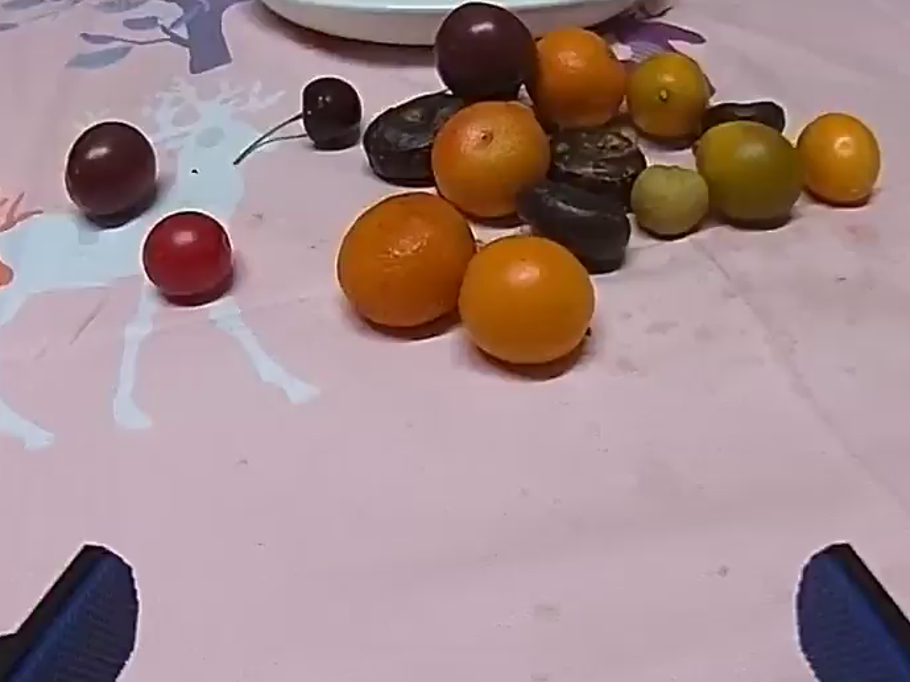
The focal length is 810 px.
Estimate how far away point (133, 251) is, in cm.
29.2
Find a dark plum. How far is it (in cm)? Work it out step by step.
Location: (484, 50)
Edge pixels: (434, 52), (534, 52)
Size in the image = 534 - 434 = 100 px
Actual size ≈ 4.0 cm
Depth = focal length * actual size / size in the image = 810 * 4.0 / 100 = 32.4 cm
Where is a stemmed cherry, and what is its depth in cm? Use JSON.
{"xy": [333, 114], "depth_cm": 33.0}
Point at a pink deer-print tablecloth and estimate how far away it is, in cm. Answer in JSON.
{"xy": [478, 519], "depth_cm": 20.0}
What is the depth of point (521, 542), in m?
0.194
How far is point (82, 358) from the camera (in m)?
0.249
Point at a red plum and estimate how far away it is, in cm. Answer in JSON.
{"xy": [187, 255], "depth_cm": 25.9}
